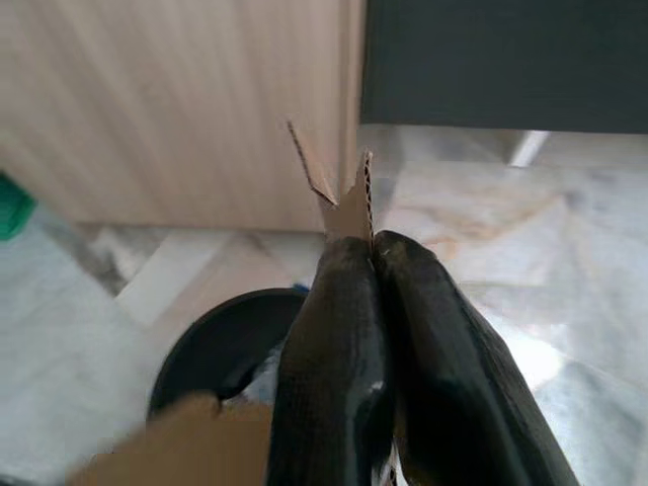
Query: I'd like the distance from the camera to the spot at pixel (317,64). Report lengths in centimeters.
Result: 44.5 centimetres.
Query: Is the spot at pixel (49,34) at less than 80 centimetres from the camera?
Result: Yep.
Query: What is the direct line distance between the spot at pixel (317,64) and the spot at pixel (49,34)? Report lengths in centimeters.
Result: 29.0 centimetres.
Query: What's the depth of the spot at pixel (625,332) in this frame? Report lengths in centimeters.
Result: 79.0 centimetres.
